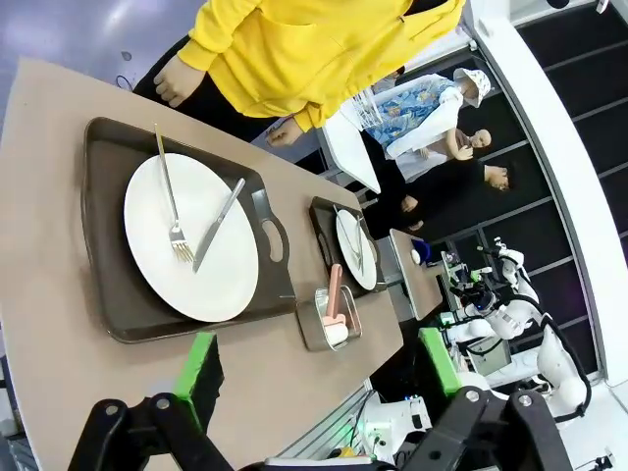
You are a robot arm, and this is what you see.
In this picture, how far from the camera is the point at (386,132)? Answer in a sentence. Answer: I'd estimate 2.21 m.
Please compare the point at (235,439) and the point at (579,85) and say which is nearer to the camera. Answer in a sentence. Answer: The point at (235,439) is closer.
Find the distance between the point at (312,324) and the camera. Answer in a sentence. Answer: I'd estimate 0.66 m.
Can you tell how far the point at (559,75) is from the camera? Answer in a sentence. Answer: The camera is 3.37 m from the point at (559,75).
Is the point at (433,308) nearer to the camera than the point at (230,299), or the other way round? Tell me briefly. Answer: Should be the point at (230,299).
